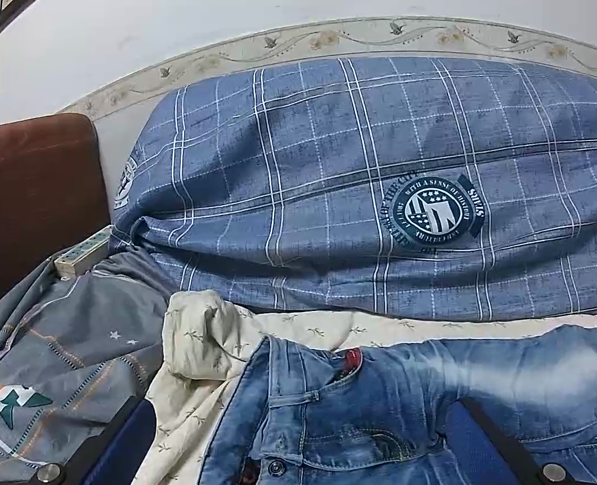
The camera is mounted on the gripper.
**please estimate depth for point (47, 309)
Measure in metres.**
0.398 metres.

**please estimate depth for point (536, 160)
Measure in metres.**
0.449 metres.

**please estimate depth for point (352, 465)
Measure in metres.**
0.239 metres.

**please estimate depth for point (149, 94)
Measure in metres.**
0.834 metres.

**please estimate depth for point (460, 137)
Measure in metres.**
0.480 metres.

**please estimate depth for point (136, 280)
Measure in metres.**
0.516 metres.

